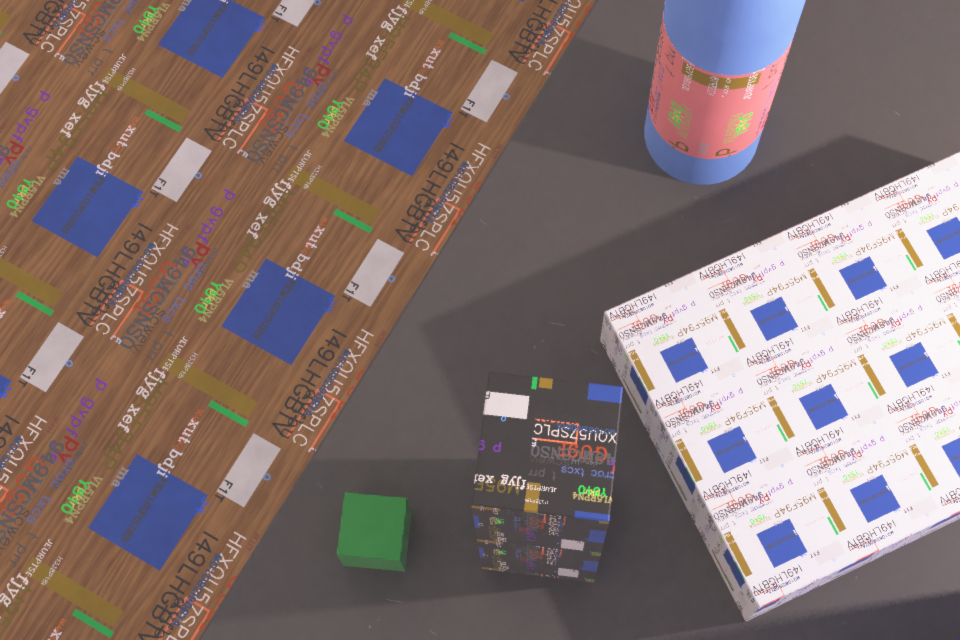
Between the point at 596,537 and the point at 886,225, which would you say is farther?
the point at 886,225

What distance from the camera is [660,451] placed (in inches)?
36.39

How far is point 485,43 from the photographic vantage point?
70.05 inches

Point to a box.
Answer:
(545,475)

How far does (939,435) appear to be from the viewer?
874mm

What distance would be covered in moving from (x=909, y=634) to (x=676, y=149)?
0.328 metres

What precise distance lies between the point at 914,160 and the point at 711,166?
141 mm

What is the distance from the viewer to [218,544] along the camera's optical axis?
1593 millimetres

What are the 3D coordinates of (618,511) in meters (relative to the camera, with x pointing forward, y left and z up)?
(0.922, -0.085, -0.117)

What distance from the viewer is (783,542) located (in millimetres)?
857

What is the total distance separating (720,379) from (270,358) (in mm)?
856

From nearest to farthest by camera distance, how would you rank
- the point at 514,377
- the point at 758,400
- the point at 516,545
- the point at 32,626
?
the point at 514,377 → the point at 516,545 → the point at 758,400 → the point at 32,626

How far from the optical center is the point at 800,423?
87.9 cm

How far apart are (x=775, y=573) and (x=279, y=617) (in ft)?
0.970

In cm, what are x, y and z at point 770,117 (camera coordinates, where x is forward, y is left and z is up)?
(100.6, -19.4, 13.5)

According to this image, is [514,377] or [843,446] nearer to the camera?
[514,377]

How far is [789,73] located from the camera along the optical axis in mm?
1016

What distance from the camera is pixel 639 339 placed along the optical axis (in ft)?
2.948
